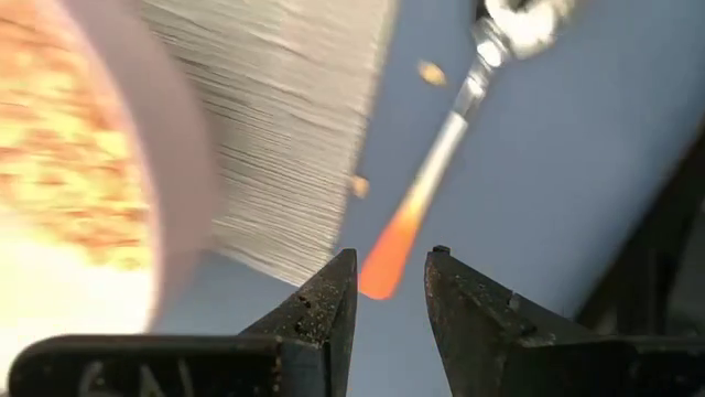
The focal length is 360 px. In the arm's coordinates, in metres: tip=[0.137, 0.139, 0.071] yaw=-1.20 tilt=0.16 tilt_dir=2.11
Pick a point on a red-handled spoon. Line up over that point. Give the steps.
Red-handled spoon: at (442, 165)
Spot straight below the gripper: (399, 182)
Error right in the picture ≈ 0.020 m
Error up in the picture ≈ 0.009 m
Picture right, in the arm's axes = (cos(yaw), sin(yaw)) = (cos(-1.20), sin(-1.20)) = (0.362, -0.932)
Picture up, in the arm's axes = (-sin(yaw), cos(yaw)) = (0.932, 0.362)
Move = error right × picture right + error up × picture up = 0.020 × (0.362, -0.932) + 0.009 × (0.932, 0.362) = (0.016, -0.015) m
Target = tip + move = (0.137, 0.139) + (0.016, -0.015) = (0.153, 0.124) m
Length of the move = √(0.016² + (-0.015)²) = 0.022 m
Lined up to begin with (within 0.02 m)? 0.022 ≥ 0.02, so no
